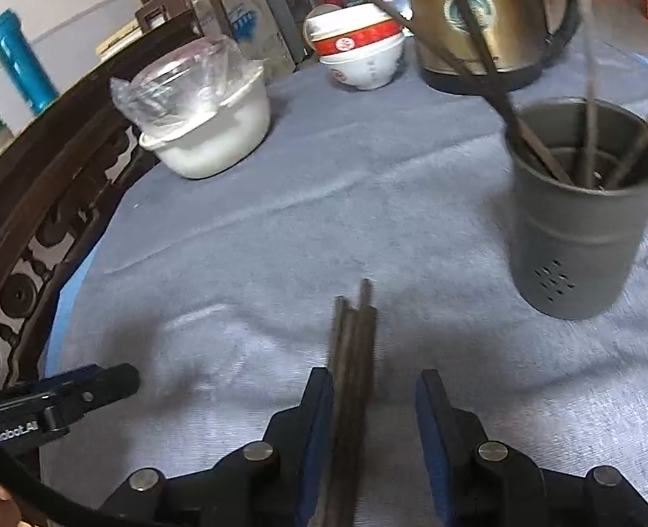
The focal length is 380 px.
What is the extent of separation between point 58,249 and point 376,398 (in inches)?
19.27

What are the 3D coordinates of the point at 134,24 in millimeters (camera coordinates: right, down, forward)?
(-864, -1039, 1290)

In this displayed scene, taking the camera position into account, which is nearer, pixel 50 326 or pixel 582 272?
pixel 582 272

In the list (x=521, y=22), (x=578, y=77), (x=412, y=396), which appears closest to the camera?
(x=412, y=396)

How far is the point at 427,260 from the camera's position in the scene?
0.823 feet

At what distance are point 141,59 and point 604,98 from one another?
0.74 m

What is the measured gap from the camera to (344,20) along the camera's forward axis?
0.39 meters

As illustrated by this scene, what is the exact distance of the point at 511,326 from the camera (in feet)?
0.65

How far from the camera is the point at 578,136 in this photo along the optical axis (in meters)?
0.16

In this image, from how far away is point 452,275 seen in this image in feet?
0.77

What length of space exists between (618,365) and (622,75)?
38.5 cm

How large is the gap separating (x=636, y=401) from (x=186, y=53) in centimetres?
49.2

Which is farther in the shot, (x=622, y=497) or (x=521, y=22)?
(x=521, y=22)

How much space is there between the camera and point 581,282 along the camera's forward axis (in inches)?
6.16

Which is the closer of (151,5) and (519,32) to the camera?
(519,32)

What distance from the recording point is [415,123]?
14.56 inches

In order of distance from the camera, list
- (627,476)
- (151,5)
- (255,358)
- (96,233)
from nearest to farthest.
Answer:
(627,476)
(255,358)
(96,233)
(151,5)

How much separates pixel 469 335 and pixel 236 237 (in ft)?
0.75

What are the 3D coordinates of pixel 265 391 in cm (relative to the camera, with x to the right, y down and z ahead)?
(-3.8, 8.0, 23.2)

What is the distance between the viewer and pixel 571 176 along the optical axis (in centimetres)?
17.7

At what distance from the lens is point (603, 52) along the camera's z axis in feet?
1.18

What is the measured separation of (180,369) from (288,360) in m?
0.10

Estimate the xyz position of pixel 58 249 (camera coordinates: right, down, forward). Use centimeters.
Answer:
(-38.1, -2.4, 45.0)
